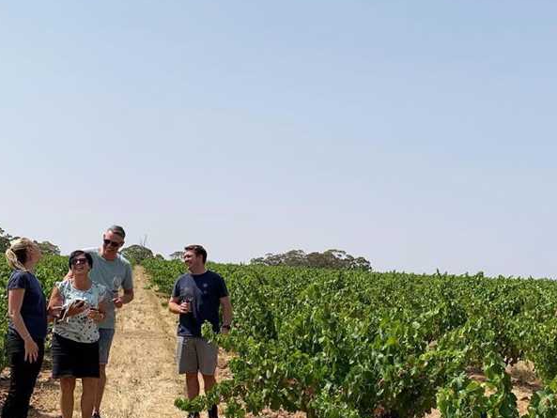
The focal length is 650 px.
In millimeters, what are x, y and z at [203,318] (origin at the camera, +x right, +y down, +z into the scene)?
(-916, 1353, 8049)

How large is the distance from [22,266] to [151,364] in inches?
274

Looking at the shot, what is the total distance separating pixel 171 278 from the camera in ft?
109

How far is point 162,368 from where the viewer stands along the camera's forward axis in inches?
495

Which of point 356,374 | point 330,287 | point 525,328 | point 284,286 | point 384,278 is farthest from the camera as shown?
point 384,278

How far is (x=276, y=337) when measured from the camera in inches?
393

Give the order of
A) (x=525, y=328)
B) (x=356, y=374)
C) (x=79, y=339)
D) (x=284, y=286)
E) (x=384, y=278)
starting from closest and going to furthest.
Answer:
(x=356, y=374) → (x=79, y=339) → (x=525, y=328) → (x=284, y=286) → (x=384, y=278)

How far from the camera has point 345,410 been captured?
477 centimetres

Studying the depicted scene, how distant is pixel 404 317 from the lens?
24.1ft

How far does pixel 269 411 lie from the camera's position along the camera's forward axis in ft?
29.6

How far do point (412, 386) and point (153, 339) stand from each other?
1205 centimetres

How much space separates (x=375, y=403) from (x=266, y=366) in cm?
123

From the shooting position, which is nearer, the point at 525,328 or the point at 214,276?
the point at 214,276

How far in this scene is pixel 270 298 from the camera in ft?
36.9

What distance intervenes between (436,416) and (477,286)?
1189 centimetres

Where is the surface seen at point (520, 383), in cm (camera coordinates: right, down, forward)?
(461, 333, 1206)

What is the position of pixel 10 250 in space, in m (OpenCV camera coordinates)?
(-2.58, 0.41, 6.51)

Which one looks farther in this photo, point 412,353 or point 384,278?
point 384,278

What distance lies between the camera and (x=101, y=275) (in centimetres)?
784

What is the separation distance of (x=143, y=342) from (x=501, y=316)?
857 cm

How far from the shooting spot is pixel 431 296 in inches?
634

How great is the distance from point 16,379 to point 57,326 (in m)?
0.81

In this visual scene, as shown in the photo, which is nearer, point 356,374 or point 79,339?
point 356,374
